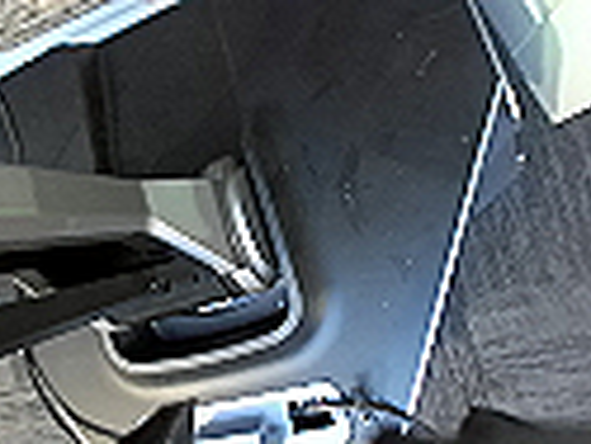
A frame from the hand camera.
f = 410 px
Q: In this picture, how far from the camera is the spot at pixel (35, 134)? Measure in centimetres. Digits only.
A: 49.1
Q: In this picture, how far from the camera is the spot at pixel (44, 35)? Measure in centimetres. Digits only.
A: 70.4
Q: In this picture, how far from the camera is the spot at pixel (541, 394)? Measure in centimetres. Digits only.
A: 63.6
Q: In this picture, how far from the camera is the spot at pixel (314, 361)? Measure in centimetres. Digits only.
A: 38.5
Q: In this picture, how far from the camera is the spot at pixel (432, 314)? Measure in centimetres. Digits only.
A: 36.6
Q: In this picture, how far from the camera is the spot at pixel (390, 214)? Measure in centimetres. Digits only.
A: 38.3
